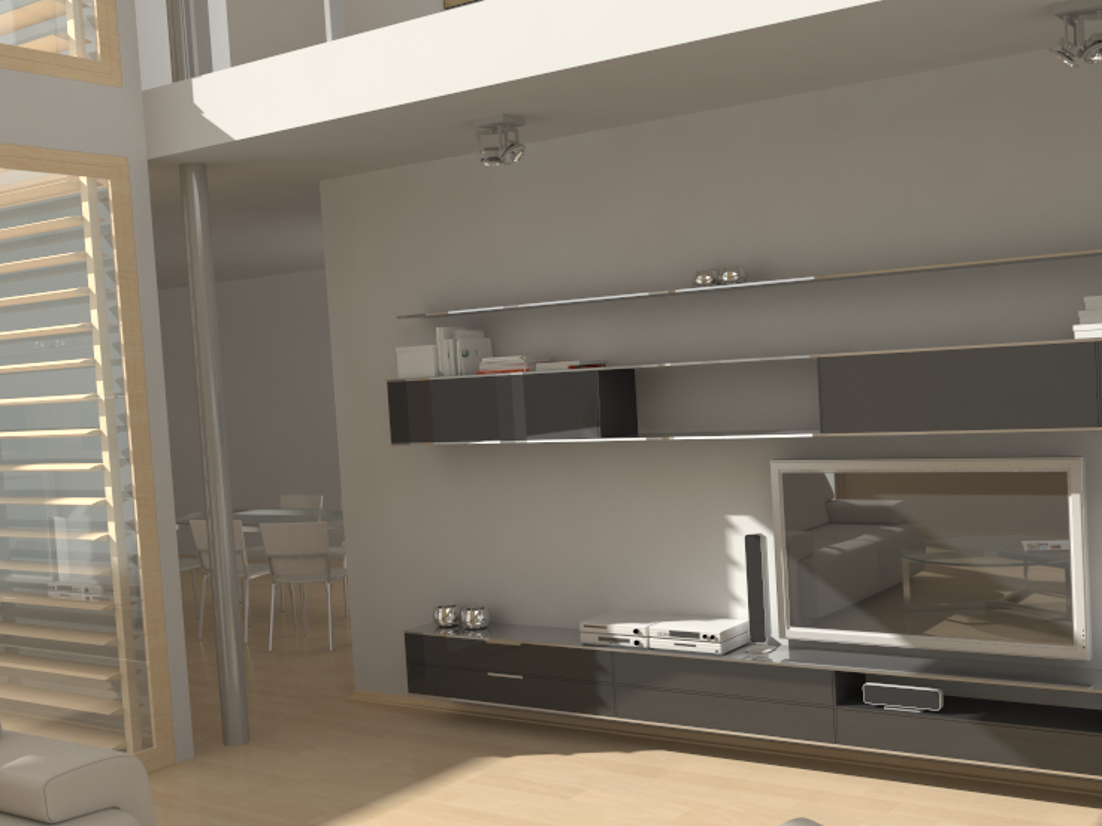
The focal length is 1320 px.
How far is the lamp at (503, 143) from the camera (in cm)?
542.2
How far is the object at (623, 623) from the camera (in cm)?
578.6
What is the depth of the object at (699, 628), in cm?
558.5
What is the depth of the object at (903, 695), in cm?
499.0
